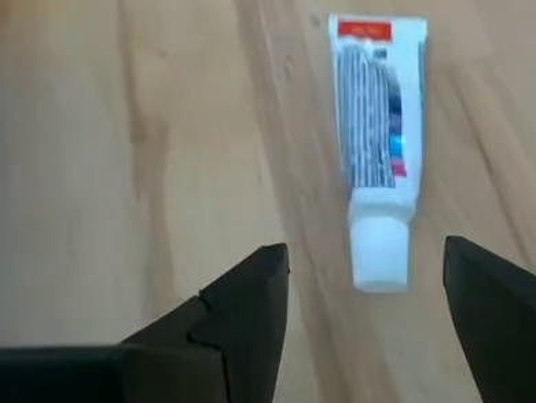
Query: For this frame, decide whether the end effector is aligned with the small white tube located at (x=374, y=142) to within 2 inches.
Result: Yes
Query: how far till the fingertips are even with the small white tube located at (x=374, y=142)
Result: 3.8 centimetres
